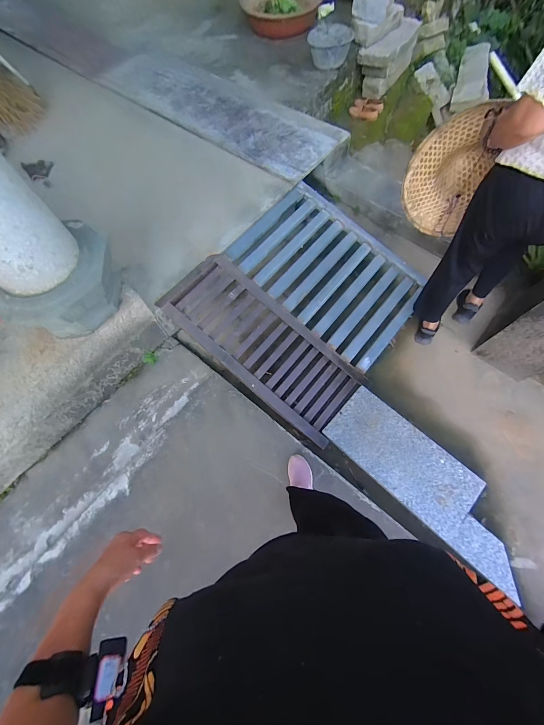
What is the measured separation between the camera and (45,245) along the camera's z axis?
911 millimetres

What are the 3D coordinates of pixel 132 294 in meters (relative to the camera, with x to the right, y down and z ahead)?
(-0.588, -0.287, 1.261)

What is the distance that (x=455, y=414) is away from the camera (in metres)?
1.444

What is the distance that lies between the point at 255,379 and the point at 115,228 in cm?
101.0

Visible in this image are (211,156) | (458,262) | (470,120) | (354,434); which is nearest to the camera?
(470,120)

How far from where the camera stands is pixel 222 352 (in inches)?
55.27

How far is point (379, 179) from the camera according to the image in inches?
69.96

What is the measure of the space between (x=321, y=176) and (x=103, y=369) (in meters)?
1.690

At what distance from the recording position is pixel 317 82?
204.7 centimetres

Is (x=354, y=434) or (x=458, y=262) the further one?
(x=354, y=434)

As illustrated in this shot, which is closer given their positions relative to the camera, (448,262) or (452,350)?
(448,262)

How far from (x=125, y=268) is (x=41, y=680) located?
4.902 feet

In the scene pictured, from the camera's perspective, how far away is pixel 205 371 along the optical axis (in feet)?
5.023

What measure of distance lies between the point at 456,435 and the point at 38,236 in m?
1.796

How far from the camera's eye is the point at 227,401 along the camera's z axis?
1.443m

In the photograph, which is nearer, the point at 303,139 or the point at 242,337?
the point at 242,337

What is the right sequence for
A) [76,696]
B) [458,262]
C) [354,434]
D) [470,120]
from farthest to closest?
1. [354,434]
2. [458,262]
3. [470,120]
4. [76,696]

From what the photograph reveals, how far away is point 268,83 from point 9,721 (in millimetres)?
2935

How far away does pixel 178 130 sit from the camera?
192.2cm

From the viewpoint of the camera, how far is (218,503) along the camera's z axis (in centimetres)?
127.9

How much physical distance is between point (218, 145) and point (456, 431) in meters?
2.108

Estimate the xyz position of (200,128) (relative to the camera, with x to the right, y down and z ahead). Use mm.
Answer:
(-460, -1504, 1922)

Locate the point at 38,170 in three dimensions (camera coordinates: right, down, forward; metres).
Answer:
(-1.440, -1.186, 1.839)
